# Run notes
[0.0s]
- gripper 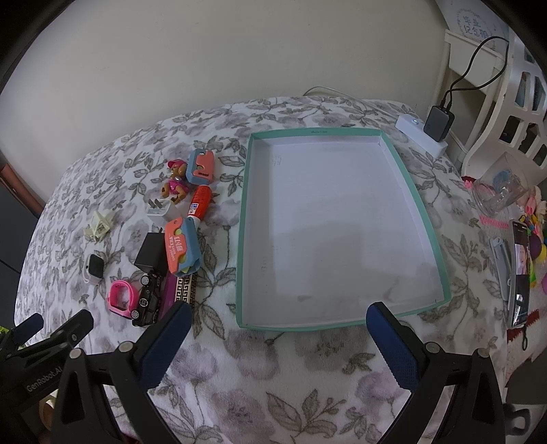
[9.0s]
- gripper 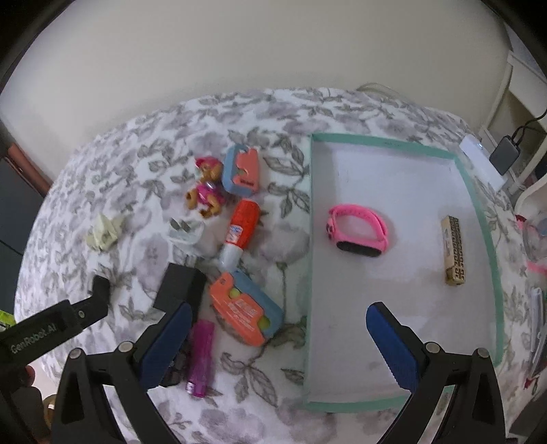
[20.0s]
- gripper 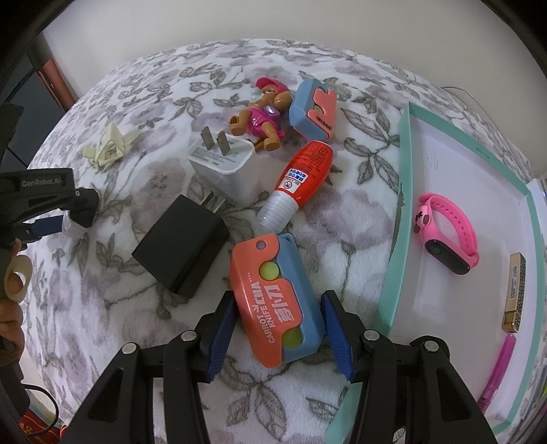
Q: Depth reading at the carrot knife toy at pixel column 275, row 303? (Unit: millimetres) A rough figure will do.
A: roughly 101 millimeters
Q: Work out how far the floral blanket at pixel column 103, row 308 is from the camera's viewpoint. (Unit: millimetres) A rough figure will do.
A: roughly 122 millimeters
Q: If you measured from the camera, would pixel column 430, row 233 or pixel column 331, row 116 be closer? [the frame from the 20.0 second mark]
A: pixel column 430, row 233
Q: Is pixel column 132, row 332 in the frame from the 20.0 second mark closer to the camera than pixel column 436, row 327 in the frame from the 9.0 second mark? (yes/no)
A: yes
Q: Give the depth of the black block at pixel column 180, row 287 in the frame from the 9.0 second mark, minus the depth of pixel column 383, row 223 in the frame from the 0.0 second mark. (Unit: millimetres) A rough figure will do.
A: -66 millimeters
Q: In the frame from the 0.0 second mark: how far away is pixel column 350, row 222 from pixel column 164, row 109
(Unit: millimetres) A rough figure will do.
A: roughly 592 millimeters
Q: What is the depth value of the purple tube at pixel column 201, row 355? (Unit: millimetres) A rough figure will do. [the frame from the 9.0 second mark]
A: roughly 166 millimeters
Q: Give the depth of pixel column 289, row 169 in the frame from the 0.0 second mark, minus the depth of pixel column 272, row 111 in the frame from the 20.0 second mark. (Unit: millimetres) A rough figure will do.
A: 159 millimeters
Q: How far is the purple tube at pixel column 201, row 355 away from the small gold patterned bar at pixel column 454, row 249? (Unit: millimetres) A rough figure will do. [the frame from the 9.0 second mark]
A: roughly 280 millimeters
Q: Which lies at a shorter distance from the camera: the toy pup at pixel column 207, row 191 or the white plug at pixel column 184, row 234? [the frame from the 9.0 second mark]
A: the white plug
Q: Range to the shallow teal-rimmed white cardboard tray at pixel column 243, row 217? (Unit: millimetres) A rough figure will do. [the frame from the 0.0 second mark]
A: roughly 250 millimeters
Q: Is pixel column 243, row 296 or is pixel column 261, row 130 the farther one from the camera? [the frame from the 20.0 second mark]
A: pixel column 261, row 130
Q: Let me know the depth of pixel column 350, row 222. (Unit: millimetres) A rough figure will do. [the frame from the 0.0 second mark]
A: roughly 251 millimeters
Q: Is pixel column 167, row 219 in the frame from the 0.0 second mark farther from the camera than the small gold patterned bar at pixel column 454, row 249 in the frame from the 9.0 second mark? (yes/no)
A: yes
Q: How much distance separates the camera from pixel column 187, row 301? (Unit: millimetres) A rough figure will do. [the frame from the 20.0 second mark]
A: roughly 124 millimeters
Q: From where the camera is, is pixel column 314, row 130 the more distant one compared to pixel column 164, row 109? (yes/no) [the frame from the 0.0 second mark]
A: no
